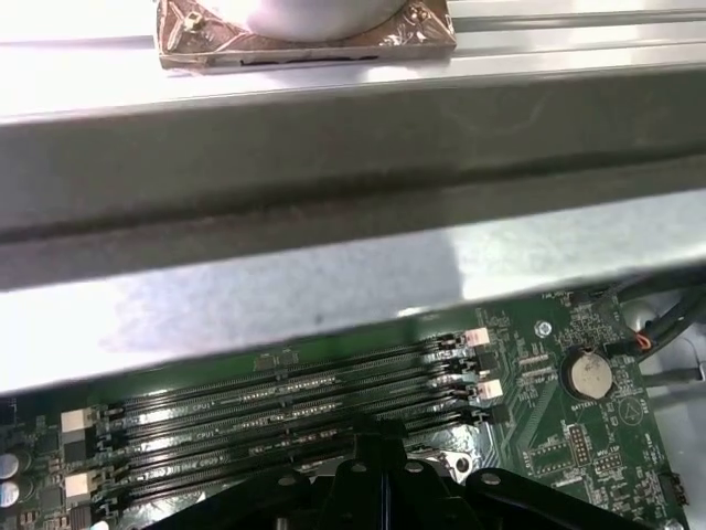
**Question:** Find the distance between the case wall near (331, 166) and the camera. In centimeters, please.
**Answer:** The camera is 3.4cm from the case wall near (331, 166).

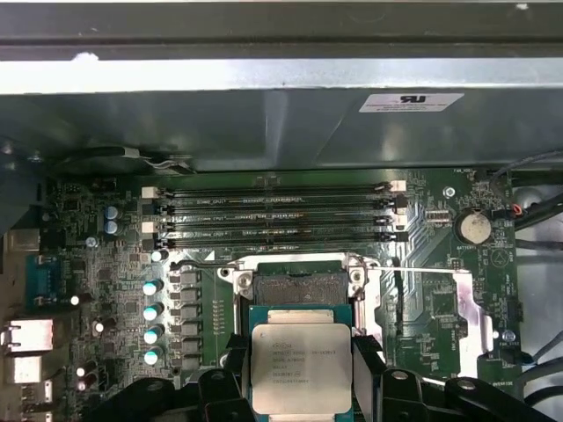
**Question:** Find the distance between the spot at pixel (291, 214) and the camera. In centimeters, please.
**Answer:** The camera is 22.2cm from the spot at pixel (291, 214).

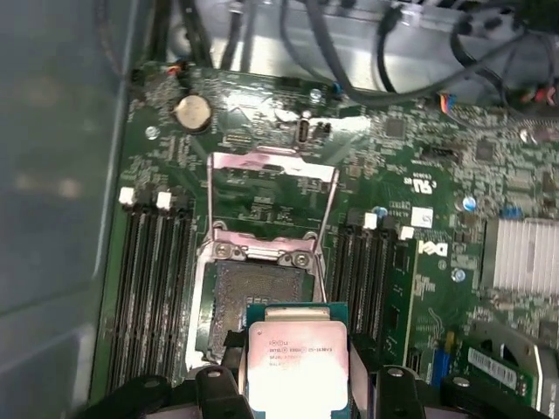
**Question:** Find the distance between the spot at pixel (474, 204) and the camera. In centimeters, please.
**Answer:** The camera is 20.6cm from the spot at pixel (474, 204).

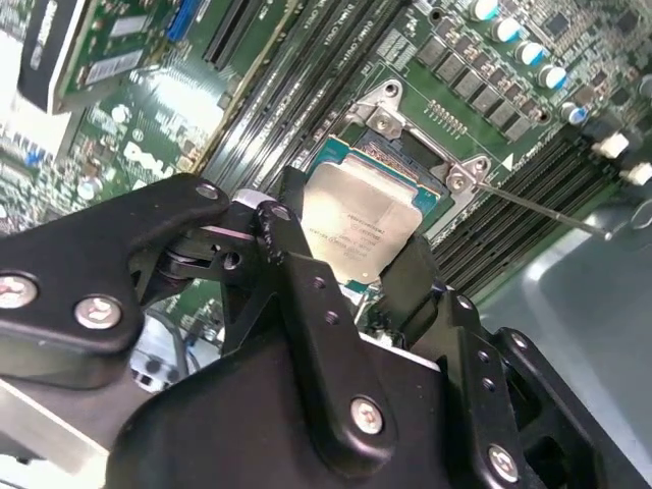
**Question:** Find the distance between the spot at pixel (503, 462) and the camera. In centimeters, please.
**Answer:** The camera is 6.7cm from the spot at pixel (503, 462).

